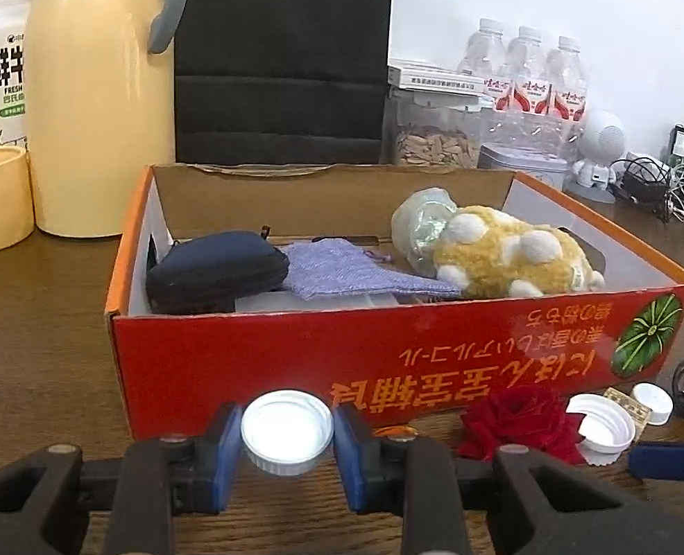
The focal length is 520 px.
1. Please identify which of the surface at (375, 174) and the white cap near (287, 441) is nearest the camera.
white cap near (287, 441)
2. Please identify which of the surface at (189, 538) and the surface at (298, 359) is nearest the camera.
surface at (189, 538)
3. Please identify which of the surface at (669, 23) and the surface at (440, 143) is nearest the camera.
surface at (440, 143)
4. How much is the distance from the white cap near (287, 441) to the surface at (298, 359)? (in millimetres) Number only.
77
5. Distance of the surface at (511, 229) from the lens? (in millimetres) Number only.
304
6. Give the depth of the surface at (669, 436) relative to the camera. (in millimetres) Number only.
247
